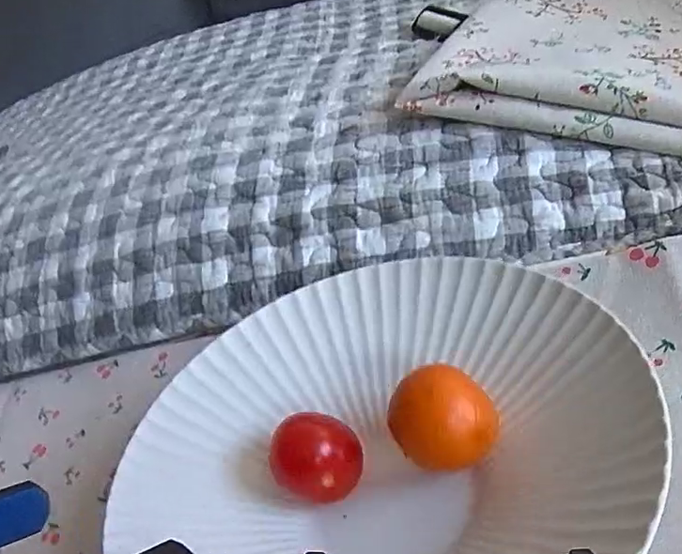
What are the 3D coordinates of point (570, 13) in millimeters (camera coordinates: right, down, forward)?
(160, -201, 476)

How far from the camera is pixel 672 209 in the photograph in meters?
0.318

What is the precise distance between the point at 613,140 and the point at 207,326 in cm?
24.7

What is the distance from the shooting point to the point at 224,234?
405mm

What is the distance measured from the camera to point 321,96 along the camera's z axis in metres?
0.487

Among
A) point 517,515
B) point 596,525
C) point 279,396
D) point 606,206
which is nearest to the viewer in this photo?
point 596,525

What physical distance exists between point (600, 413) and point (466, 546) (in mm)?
69

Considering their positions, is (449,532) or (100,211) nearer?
(449,532)

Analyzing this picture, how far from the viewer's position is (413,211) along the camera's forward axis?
14.50 inches

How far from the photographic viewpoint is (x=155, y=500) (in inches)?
10.63

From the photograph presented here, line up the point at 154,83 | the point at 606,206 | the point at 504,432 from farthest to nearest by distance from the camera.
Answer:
1. the point at 154,83
2. the point at 606,206
3. the point at 504,432

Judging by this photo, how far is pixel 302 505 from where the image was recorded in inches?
10.93

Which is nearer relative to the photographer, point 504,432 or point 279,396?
point 504,432

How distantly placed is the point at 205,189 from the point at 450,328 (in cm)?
19.9

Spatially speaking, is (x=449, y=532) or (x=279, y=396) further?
(x=279, y=396)

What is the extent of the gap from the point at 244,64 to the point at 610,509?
1.837ft

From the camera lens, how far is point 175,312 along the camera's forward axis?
1.311 ft

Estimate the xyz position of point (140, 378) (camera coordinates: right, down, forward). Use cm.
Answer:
(-11.6, 5.5, 39.0)

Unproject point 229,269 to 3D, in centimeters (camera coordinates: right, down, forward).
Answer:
(-6.3, -0.6, 39.7)

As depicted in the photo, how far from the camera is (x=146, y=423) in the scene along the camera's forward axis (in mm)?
296

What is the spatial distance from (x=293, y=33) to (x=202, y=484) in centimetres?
53.2

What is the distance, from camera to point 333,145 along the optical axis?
423 millimetres

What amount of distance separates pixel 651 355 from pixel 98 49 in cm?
83.1
